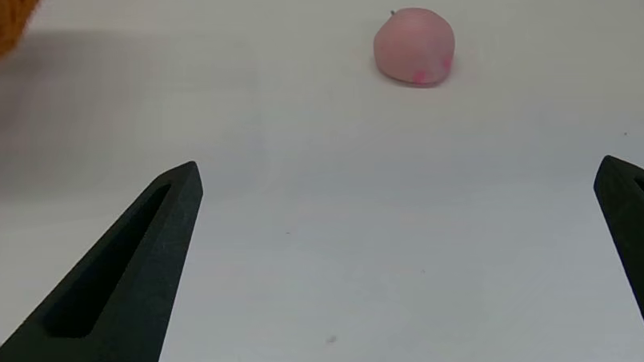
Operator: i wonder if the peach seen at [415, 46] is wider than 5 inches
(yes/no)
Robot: no
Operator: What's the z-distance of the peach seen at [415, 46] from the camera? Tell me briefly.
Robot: From the lens, the peach seen at [415, 46] is about 15.6 inches away.
